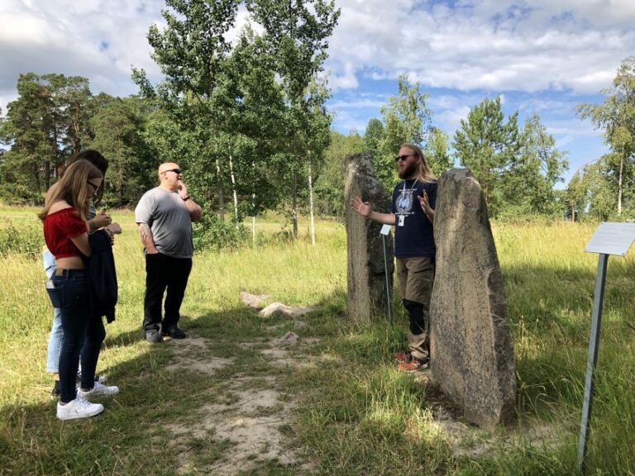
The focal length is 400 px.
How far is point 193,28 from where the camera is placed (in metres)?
12.8

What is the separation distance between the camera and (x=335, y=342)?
477 cm

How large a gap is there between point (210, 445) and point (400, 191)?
9.21 ft

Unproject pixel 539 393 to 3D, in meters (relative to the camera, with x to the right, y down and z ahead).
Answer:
(1.63, 1.14, 2.94)

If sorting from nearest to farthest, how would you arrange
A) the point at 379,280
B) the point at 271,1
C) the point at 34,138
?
the point at 379,280, the point at 271,1, the point at 34,138

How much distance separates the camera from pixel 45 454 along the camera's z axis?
102 inches

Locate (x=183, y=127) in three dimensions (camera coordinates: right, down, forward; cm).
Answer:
(-443, -366, 1332)

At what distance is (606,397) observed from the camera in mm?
2676

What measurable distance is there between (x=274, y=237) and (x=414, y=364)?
10.4 metres

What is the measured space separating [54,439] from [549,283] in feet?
22.0

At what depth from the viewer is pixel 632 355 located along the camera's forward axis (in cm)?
313

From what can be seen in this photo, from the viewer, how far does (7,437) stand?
275cm

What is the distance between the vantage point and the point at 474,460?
2.40 metres

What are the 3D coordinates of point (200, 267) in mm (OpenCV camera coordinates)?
(-2792, 701, 9578)

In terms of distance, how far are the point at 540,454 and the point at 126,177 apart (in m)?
40.6

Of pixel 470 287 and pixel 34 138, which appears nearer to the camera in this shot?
pixel 470 287

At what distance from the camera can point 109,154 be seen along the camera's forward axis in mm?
35906

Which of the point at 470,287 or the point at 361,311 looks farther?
the point at 361,311

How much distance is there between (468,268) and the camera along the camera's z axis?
3010 millimetres

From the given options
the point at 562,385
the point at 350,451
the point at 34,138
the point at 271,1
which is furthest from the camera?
the point at 34,138

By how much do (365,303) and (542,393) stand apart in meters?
2.79

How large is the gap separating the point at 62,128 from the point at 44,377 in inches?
1834

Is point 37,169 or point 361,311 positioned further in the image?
point 37,169
